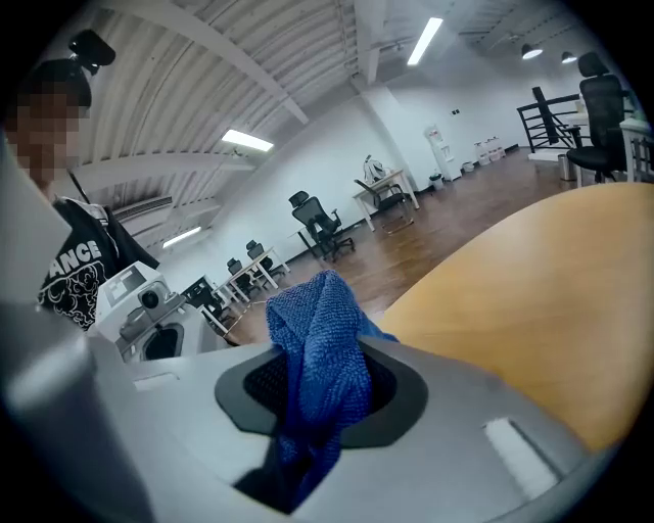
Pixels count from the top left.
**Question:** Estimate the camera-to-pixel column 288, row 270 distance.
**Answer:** 377 cm

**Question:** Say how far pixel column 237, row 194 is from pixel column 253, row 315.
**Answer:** 326 cm

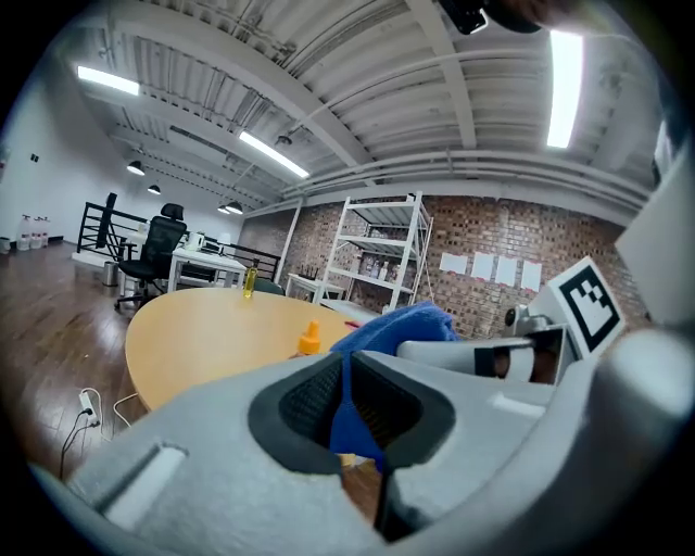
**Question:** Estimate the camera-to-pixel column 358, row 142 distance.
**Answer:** 206 cm

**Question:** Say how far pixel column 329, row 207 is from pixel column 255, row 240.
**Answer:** 335 cm

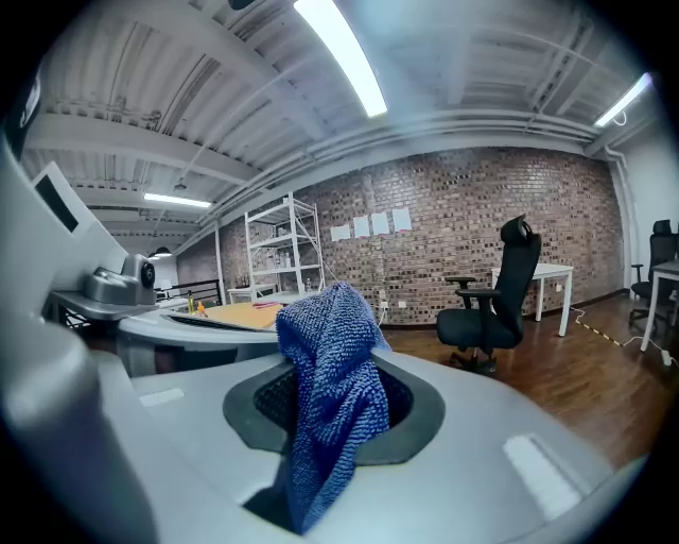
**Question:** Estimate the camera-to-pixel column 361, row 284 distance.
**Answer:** 226 cm

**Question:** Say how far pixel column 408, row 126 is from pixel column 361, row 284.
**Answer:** 212 cm

